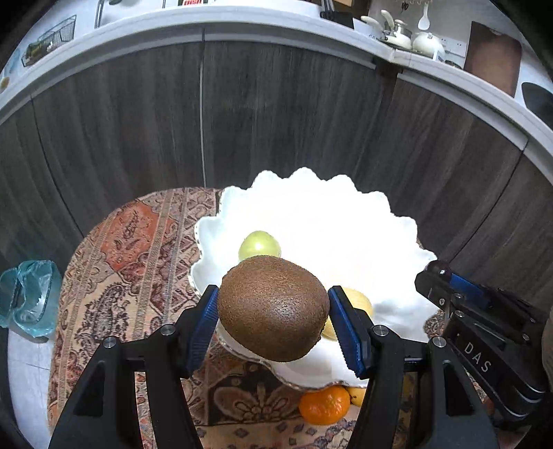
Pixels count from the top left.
Estimate how far from the lens pixel <423, 188> is.
A) 829 millimetres B) 385 millimetres C) 1789 millimetres D) 3857 millimetres
Answer:
B)
How far does pixel <356, 160> sit from pixel <285, 380>?
A) 935 millimetres B) 605 millimetres C) 2232 millimetres D) 1445 millimetres
Answer:
B)
What is the direct line distance between pixel <435, 193> and pixel <292, 292>?
A) 444 millimetres B) 123 millimetres C) 189 millimetres D) 290 millimetres
Answer:
A)
How far is pixel <292, 292> from me, looking through this camera?
A) 95 millimetres B) 49 millimetres C) 182 millimetres
Answer:
A)
Identify the one closer to the camera: pixel <435, 193> or pixel <285, 380>.
A) pixel <285, 380> B) pixel <435, 193>
Answer:
A)
Tell me the distance between pixel <298, 370> and pixel <428, 267>.
A) 70 millimetres B) 136 millimetres
Answer:
B)
Could you check if pixel <428, 267> is closer to the camera than 70 millimetres?
A) Yes B) No
Answer:
B)
